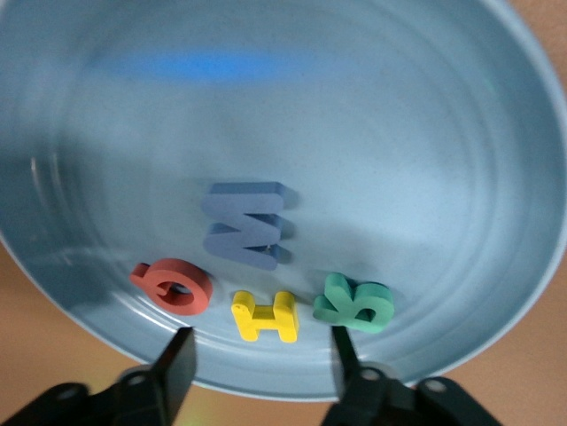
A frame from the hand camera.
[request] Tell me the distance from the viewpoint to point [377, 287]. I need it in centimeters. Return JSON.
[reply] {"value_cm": 14.9}
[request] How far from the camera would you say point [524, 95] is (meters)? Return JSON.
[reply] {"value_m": 0.085}
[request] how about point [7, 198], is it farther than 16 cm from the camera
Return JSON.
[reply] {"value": false}
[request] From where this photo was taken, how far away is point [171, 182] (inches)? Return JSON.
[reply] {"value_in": 5.1}
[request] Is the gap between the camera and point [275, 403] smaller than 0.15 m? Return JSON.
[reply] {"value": false}
